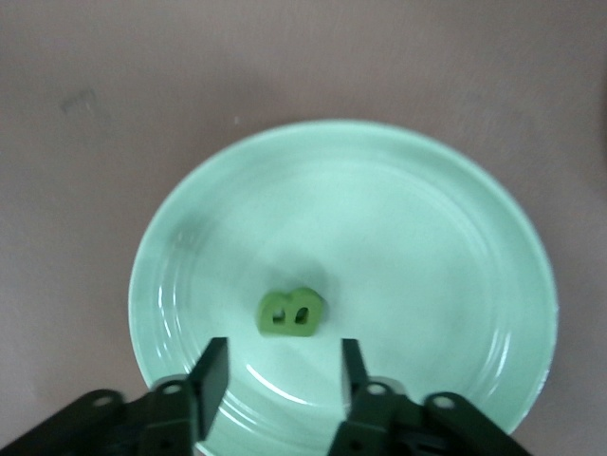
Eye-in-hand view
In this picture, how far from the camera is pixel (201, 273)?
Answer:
18.9 cm
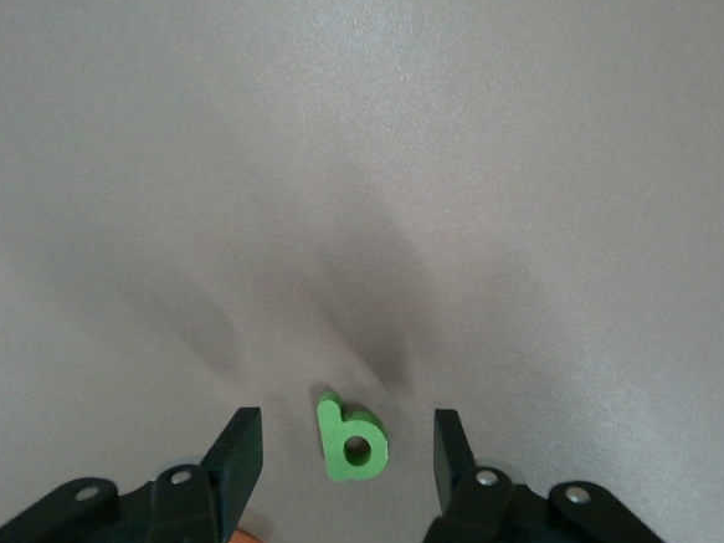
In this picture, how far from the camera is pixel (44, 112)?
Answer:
17.8 cm
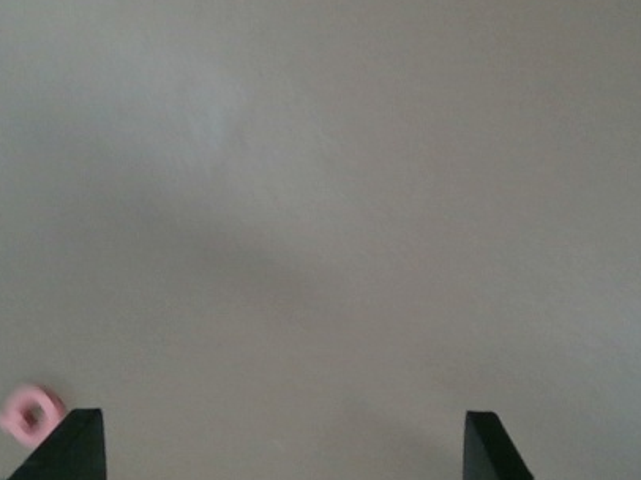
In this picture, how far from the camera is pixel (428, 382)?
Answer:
33.3 cm
